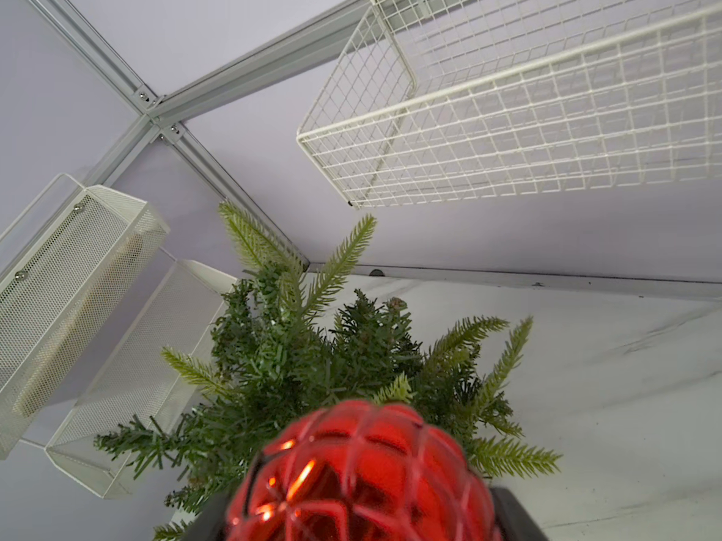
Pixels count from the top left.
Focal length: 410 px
How far is the surface at (x=135, y=400) from me, looking through this camera?
1: 65.3 cm
2: 42.6 cm
1: 65.3 cm
Which has the larger depth value, the surface at (x=221, y=101) or the surface at (x=684, y=406)?
1: the surface at (x=221, y=101)
2: the surface at (x=684, y=406)
1: the surface at (x=221, y=101)
The surface at (x=35, y=493) is how far from the camera?
1: 58.4 cm
2: 30.5 cm
1: 58.4 cm
How far into the scene is the surface at (x=247, y=3), counting from the camera?
1: 45.8 cm
2: 99.9 cm
1: 45.8 cm
Going by depth from the camera, is the surface at (x=673, y=240) the nearer one relative to the surface at (x=14, y=276)?
1: Yes
2: No
1: Yes
